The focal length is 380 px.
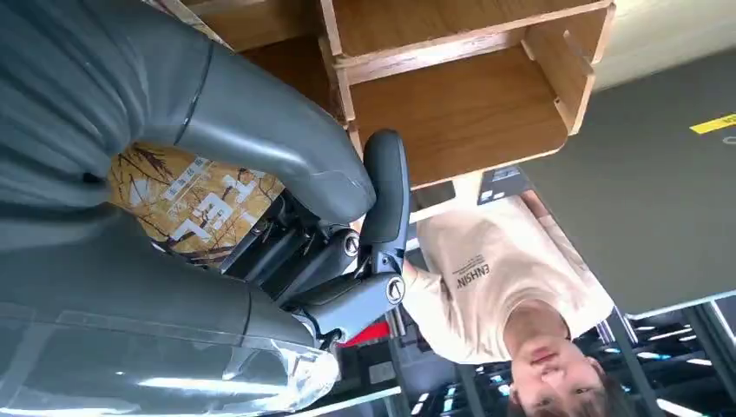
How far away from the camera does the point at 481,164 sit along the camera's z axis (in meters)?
0.237

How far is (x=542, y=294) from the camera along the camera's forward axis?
0.772 meters

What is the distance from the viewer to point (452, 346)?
82.7 cm

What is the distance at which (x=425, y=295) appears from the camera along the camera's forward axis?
2.813 feet

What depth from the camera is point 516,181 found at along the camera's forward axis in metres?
0.582
